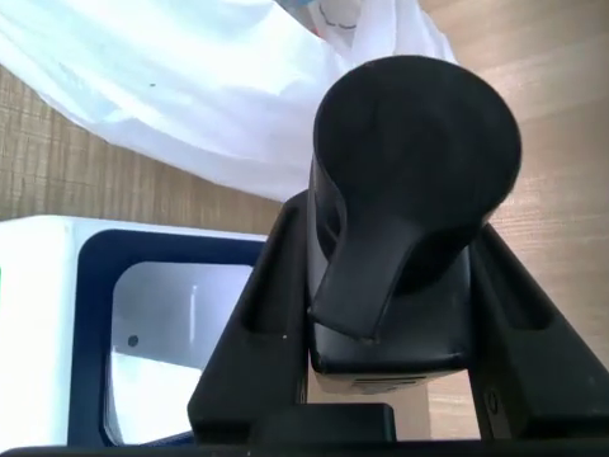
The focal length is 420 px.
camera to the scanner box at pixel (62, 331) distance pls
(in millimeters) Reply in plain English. It's roughly 138 millimeters from the lens.
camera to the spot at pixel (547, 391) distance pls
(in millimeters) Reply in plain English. It's roughly 64 millimeters from the lens.
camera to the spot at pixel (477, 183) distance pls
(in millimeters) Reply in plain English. It's roughly 60 millimeters from the lens.
